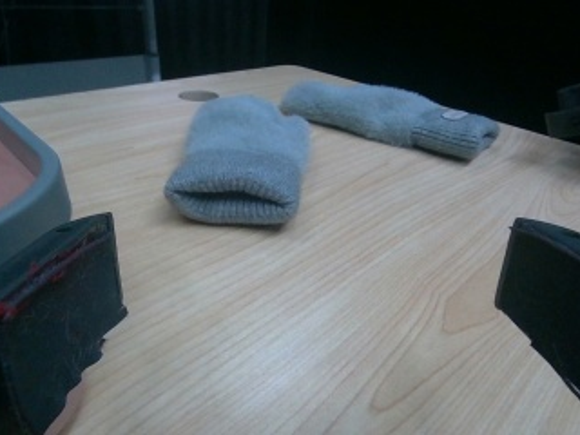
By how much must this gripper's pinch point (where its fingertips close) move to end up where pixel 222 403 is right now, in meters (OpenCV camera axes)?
(-0.030, 0.063, 0.033)

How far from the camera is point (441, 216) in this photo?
0.282 m

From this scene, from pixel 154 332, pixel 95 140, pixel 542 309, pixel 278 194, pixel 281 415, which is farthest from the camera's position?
pixel 95 140

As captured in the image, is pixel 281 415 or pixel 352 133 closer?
pixel 281 415

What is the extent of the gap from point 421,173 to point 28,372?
1.088ft

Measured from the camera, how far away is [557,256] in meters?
0.077

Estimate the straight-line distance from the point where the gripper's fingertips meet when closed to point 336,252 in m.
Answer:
0.124

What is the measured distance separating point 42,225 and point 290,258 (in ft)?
0.490

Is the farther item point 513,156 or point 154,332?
point 513,156

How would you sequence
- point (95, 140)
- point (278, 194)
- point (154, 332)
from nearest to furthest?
1. point (154, 332)
2. point (278, 194)
3. point (95, 140)

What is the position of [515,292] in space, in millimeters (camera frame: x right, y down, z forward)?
(49, 17, 88)

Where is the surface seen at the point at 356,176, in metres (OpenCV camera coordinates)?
(0.054, -0.033, 0.326)

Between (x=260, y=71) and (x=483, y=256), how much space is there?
49.6 centimetres

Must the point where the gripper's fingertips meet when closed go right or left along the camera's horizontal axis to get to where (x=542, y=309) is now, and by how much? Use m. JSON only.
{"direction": "right", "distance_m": 0.047}

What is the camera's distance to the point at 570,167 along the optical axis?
1.258 feet

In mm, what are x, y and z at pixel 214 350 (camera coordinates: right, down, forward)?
(-32, 57, 167)

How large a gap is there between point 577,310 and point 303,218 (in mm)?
197

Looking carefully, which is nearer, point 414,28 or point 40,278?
point 40,278

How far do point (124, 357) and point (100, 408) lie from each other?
0.075ft

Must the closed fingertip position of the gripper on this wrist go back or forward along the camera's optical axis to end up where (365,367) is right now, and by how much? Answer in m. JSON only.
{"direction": "forward", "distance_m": 0.054}

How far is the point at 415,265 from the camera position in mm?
232

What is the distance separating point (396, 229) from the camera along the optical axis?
0.263 meters

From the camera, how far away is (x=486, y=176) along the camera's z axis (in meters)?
0.351

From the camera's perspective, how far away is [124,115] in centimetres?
40.9

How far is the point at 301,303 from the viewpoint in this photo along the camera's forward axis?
19.6 centimetres

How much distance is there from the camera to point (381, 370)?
16.7cm
